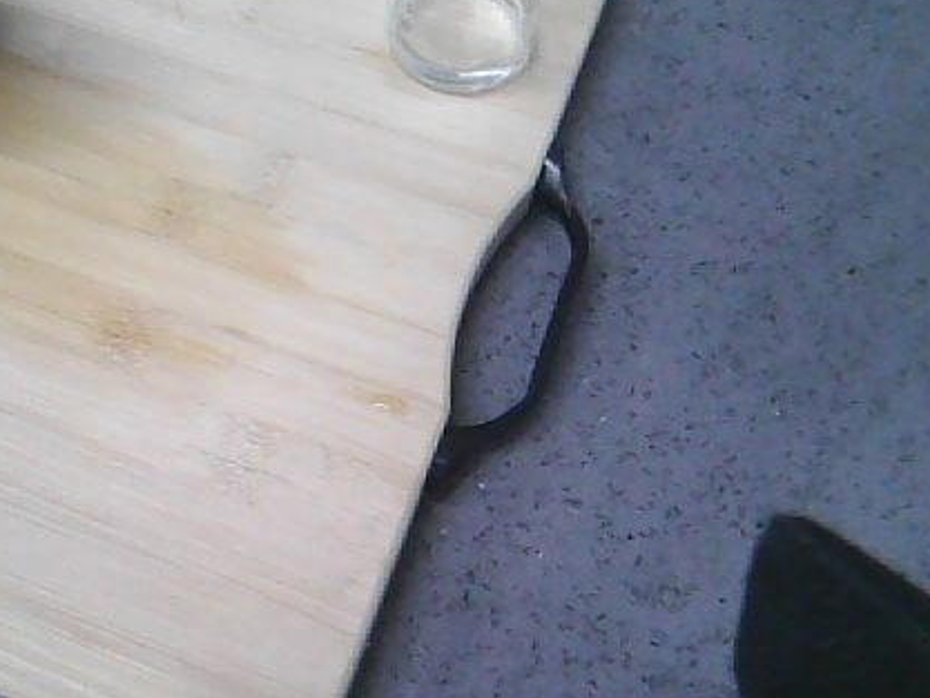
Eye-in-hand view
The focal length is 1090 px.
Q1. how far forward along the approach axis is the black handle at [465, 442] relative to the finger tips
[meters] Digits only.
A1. 0.144

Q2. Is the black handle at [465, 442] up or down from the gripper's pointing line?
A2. down

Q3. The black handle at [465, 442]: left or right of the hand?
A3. right

